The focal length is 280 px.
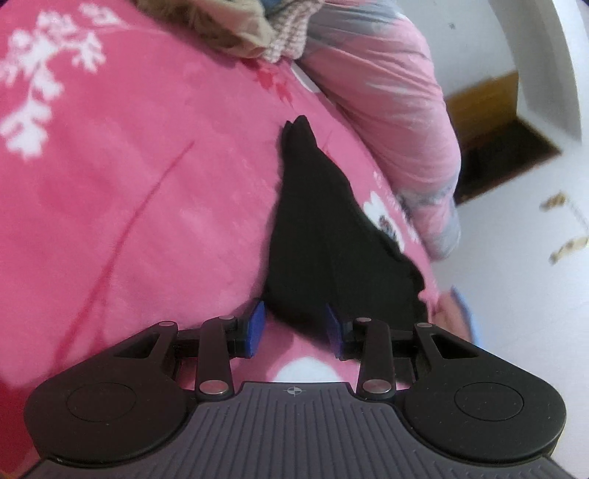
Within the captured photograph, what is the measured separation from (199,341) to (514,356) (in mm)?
1725

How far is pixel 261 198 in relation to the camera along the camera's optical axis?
21.0 centimetres

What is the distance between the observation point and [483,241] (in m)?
1.654

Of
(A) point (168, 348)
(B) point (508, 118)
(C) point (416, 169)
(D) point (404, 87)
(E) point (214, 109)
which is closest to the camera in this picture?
(A) point (168, 348)

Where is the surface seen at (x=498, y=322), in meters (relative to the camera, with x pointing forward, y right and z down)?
(1.277, 1.214, 0.475)

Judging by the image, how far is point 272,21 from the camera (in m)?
0.285

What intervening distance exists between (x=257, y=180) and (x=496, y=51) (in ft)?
9.682

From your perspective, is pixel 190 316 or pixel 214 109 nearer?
pixel 190 316

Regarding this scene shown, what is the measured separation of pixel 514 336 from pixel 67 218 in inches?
71.37

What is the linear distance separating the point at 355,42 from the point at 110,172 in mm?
560

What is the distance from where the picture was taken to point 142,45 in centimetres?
15.4

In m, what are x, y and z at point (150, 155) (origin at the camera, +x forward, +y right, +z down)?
(0.130, -0.079, -0.048)

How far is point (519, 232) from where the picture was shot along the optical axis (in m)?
1.477

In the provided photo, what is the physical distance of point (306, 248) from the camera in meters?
0.211

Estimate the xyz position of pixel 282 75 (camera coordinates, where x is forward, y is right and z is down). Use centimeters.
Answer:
(42.6, -2.4, -29.6)

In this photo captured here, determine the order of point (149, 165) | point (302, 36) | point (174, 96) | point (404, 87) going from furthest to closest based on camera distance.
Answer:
point (404, 87) > point (302, 36) > point (174, 96) > point (149, 165)

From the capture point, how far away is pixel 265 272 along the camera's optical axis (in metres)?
0.175

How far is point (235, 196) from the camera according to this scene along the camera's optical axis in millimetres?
183

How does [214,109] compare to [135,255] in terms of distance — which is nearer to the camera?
[135,255]

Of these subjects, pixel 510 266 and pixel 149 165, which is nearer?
pixel 149 165

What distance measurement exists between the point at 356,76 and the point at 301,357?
1.896 ft

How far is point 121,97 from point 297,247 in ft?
0.526

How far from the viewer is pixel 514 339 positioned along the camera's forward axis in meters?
1.145
